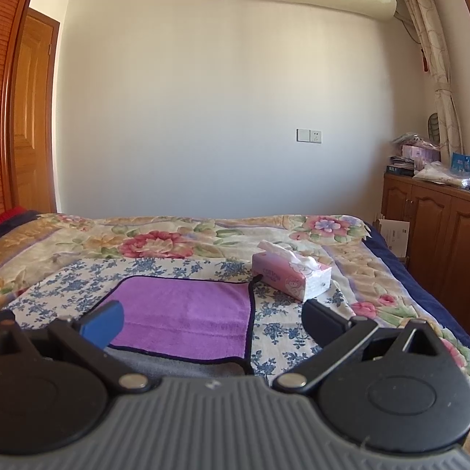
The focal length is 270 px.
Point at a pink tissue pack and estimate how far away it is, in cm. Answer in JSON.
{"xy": [298, 276], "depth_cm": 50.0}
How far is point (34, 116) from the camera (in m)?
1.58
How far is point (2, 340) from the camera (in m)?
0.06
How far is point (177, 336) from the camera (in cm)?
40.1
